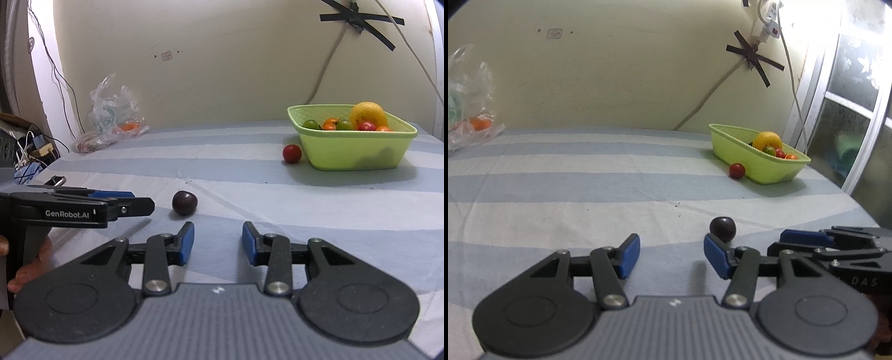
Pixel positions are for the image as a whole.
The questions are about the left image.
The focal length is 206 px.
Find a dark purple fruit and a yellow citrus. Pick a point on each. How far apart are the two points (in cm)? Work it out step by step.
Dark purple fruit: pixel (185, 203), depth ≈ 20.2 cm
Yellow citrus: pixel (368, 113), depth ≈ 22.6 cm
Offset in the image plane ≈ 27.5 cm
Depth offset = 22.6 - 20.2 = 2.4 cm
Straight-line distance = √(offset in the image plane² + depth offset²) = √(27.5² + 2.4²) = 27.6 cm
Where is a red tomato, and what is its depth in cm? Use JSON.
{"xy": [292, 154], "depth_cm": 25.3}
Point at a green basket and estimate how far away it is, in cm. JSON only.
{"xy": [358, 151], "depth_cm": 19.0}
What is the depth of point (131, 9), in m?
0.445
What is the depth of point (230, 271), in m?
0.140
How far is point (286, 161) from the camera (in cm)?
26.2
